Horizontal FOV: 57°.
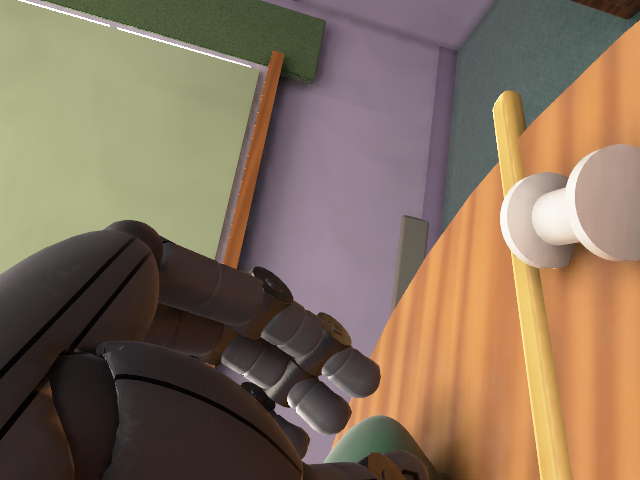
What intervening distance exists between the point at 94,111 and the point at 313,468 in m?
2.306

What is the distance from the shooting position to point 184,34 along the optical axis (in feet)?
7.901

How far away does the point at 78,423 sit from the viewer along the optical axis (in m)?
0.073

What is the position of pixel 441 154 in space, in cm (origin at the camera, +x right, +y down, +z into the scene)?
(53.2, -37.5, 260.7)

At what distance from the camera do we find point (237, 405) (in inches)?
3.37

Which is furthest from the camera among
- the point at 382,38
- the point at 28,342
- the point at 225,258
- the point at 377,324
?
the point at 382,38

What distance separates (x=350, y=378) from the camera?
0.154 metres

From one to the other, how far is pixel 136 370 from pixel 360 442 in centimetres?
25.5

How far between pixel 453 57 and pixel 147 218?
1.624 metres

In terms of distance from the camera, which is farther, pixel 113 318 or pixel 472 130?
pixel 472 130

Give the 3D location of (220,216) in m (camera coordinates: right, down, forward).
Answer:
(-0.365, -0.086, 2.182)

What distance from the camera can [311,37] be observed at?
2559mm

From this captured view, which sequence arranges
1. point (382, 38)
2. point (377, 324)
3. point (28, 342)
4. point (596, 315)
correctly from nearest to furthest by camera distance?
point (28, 342)
point (596, 315)
point (377, 324)
point (382, 38)

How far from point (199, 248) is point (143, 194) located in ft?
0.924

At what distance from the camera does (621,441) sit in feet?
0.699

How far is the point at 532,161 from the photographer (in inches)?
12.76

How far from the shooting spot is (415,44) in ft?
9.123

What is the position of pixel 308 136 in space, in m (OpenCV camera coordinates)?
(-0.048, -0.431, 2.477)

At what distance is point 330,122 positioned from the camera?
252.6cm

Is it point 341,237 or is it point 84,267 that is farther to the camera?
point 341,237

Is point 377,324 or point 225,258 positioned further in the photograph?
point 377,324

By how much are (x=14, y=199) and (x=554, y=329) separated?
2.099 metres

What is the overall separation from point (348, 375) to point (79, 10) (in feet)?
8.373
